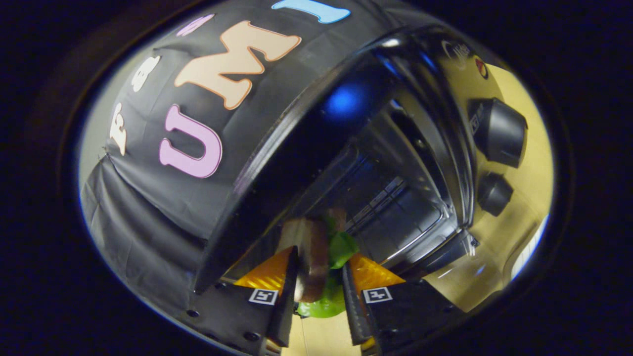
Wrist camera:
camera distance difference point 197,150 vs the sandwich at 316,257	14.5 in
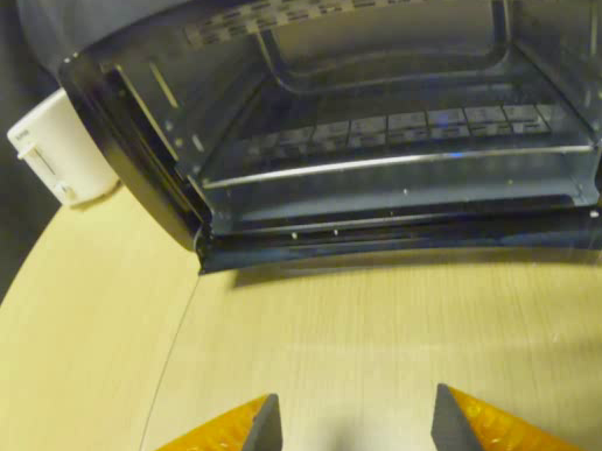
camera distance difference point 243,108 vs point 389,190	2.6 in
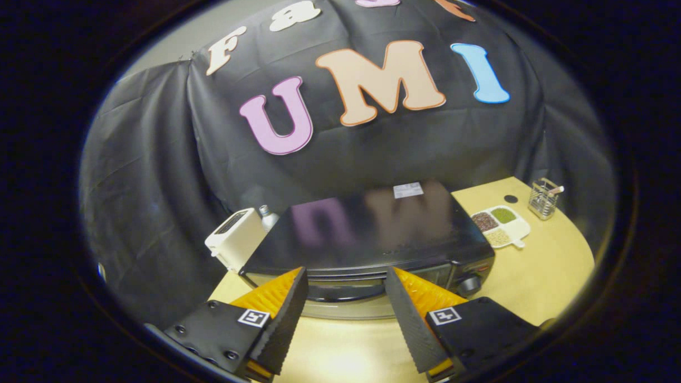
camera distance difference point 345,101 vs point 409,260	14.4 in
